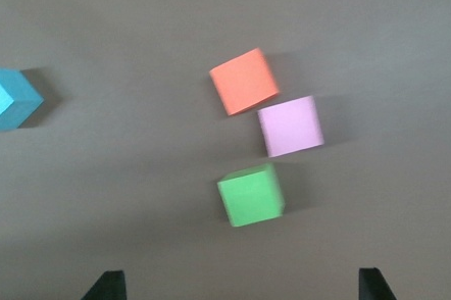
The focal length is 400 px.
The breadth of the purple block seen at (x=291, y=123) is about 64 mm.
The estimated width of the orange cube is 66 mm.
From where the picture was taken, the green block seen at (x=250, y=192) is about 471 mm away.
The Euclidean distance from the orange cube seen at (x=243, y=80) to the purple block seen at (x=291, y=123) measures 76 mm.
